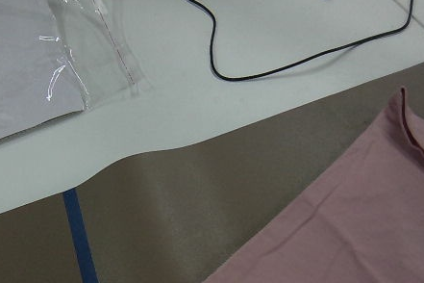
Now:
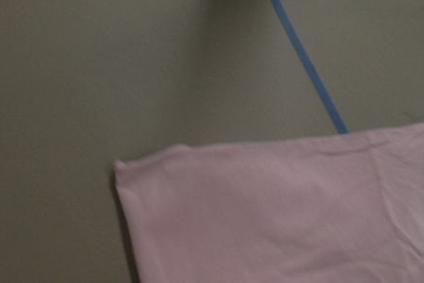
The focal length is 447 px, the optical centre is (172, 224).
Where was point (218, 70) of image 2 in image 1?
out of view
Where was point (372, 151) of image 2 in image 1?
out of view
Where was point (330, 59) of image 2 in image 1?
out of view
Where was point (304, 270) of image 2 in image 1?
out of view
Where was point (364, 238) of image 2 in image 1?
out of view
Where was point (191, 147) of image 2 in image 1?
out of view
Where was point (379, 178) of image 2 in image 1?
out of view
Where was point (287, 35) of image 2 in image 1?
out of view
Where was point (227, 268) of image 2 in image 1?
out of view
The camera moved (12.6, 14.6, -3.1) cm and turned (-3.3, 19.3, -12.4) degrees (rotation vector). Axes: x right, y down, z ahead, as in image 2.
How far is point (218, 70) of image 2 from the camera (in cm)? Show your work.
Same point in image 1: out of view, so can't triangulate
Depth by eye ≈ 35.6 cm
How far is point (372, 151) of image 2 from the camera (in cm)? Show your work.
Same point in image 1: out of view, so can't triangulate
Depth by eye ≈ 35.6 cm
